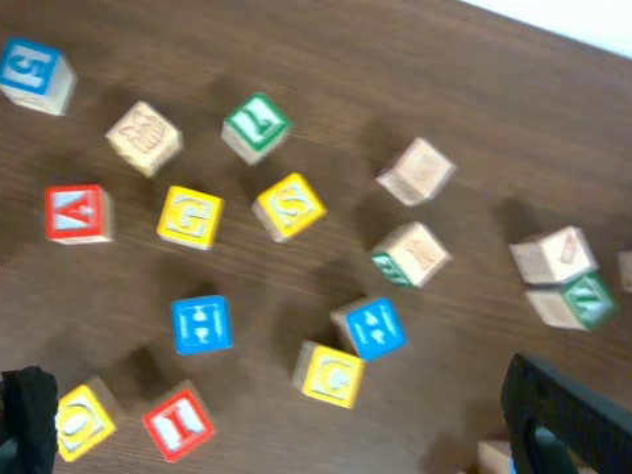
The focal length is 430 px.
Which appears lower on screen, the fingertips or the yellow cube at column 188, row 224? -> The fingertips
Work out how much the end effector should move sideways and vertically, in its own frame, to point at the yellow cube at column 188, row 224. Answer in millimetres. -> Left 45 millimetres, down 32 millimetres
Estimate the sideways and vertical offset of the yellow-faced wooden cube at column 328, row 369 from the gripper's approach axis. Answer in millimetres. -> Right 38 millimetres, down 110 millimetres
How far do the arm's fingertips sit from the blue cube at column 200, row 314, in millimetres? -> 158 millimetres
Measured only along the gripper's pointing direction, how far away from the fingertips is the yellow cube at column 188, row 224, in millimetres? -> 161 millimetres
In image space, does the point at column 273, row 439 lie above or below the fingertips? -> Below
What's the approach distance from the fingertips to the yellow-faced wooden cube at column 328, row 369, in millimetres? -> 124 millimetres
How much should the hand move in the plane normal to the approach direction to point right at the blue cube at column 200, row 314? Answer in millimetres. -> Left 37 millimetres, down 76 millimetres
